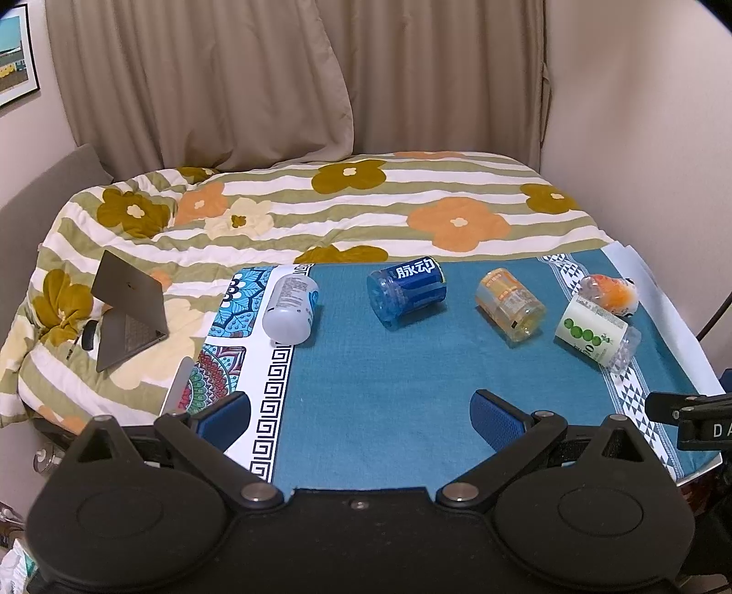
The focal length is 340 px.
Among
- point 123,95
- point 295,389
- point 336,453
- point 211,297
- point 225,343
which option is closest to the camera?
point 336,453

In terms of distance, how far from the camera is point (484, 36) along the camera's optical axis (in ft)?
2.82

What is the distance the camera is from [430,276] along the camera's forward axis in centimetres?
40.7

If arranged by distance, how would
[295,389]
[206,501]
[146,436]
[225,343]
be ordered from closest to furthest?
[206,501], [146,436], [295,389], [225,343]

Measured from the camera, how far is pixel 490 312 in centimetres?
40.4

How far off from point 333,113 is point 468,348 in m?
1.04

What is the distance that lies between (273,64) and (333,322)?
42.38 inches

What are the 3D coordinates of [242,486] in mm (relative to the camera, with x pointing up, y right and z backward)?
(-35, -24, -62)

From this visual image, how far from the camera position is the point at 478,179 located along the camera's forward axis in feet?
3.44

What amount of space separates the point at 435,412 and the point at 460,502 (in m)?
0.30

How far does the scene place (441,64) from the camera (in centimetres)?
95.7

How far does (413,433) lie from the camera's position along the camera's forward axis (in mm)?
327

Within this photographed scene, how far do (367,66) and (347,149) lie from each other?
13.23 inches

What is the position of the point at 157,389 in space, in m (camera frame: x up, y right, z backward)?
(-0.154, -0.426, -0.614)

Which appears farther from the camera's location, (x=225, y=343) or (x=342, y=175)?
(x=342, y=175)

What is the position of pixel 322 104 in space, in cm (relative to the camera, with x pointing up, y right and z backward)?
(76.1, -13.8, -104.9)

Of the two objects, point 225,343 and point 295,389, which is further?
point 225,343

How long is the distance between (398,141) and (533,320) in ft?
3.53

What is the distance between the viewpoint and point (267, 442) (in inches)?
12.84

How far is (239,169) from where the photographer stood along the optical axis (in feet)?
4.40

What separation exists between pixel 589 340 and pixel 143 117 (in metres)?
1.70

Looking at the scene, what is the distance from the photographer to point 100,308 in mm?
777

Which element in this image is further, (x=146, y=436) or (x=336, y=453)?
(x=336, y=453)
